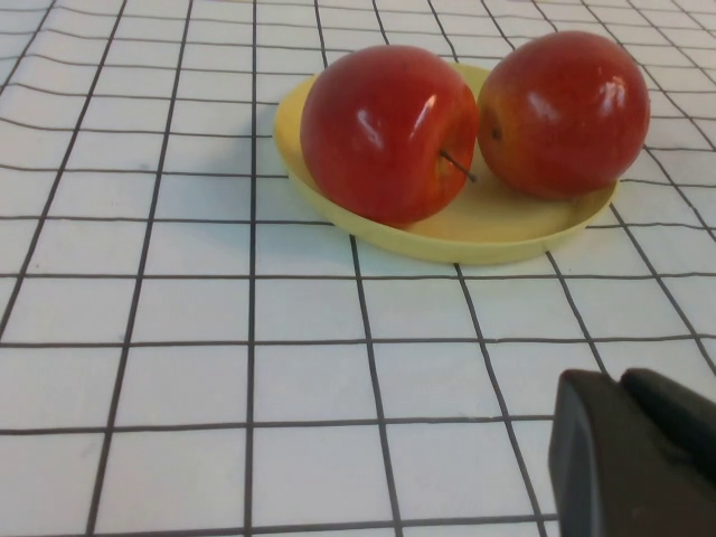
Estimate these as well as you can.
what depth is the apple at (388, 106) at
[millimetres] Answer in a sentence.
The z-distance from the camera to the apple at (388, 106) is 287 millimetres.
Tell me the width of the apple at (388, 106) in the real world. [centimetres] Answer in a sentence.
A gripper closing on the apple at (388, 106) needs an opening of about 8.1 centimetres.
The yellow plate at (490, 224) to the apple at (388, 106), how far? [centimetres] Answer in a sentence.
The straight-line distance between the yellow plate at (490, 224) and the apple at (388, 106) is 9.3 centimetres.
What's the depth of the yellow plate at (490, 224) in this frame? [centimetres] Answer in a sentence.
The z-distance from the camera to the yellow plate at (490, 224) is 34.6 centimetres.
